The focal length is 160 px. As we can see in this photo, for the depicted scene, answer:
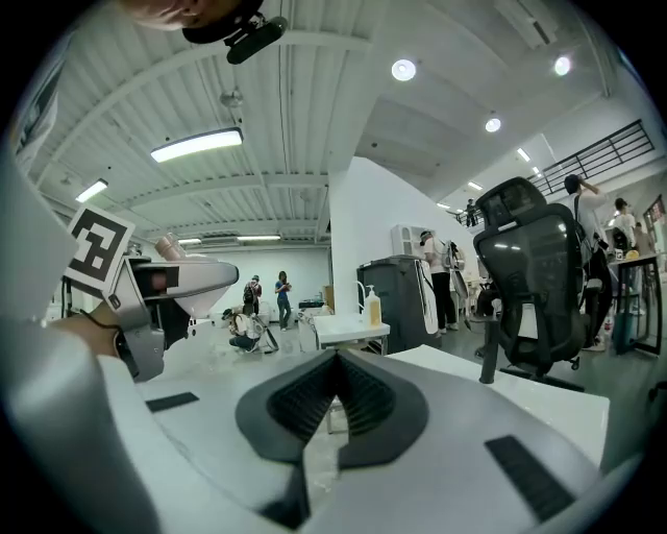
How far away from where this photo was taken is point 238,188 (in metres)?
2.059

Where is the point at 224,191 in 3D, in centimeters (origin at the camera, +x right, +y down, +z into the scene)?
(-201.0, -143.1, 227.9)

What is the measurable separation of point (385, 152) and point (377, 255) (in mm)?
4314

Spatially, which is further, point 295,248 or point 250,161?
point 295,248

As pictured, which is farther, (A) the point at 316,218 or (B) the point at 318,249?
(B) the point at 318,249

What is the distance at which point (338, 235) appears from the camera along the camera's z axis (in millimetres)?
1878

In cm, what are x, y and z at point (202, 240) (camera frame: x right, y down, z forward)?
(-384.9, -89.0, 365.6)

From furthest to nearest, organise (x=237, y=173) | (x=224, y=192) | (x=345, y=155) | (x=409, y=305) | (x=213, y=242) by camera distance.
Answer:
(x=213, y=242), (x=224, y=192), (x=237, y=173), (x=345, y=155), (x=409, y=305)

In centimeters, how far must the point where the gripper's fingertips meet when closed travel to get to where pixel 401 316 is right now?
137.1

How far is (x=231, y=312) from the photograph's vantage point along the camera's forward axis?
2.380m

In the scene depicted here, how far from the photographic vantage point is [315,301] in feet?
9.025

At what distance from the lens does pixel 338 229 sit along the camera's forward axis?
188.5cm

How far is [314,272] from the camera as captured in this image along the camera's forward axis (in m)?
4.565

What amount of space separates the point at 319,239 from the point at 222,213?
2587 millimetres

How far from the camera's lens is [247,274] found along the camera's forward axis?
4.150m

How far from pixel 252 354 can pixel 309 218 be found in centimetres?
317.4

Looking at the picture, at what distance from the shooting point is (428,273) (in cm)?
153.5

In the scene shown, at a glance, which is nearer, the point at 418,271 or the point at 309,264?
the point at 418,271

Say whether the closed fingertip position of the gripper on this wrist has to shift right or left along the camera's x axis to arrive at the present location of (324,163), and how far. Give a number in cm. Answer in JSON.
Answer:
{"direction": "left", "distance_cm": 17.5}

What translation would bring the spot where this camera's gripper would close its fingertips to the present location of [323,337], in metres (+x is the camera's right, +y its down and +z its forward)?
(-0.076, 0.351, 0.812)

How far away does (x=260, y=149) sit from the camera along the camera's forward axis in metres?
1.601

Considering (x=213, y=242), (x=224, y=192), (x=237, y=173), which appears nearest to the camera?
(x=237, y=173)

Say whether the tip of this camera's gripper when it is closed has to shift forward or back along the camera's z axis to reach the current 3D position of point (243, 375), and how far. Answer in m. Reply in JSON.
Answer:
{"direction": "back", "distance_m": 0.041}

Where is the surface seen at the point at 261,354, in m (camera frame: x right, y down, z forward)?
(-1.331, 1.446, 2.413)

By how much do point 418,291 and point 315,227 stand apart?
308.7cm

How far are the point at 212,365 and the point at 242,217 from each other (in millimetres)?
3129

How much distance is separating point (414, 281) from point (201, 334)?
324.3cm
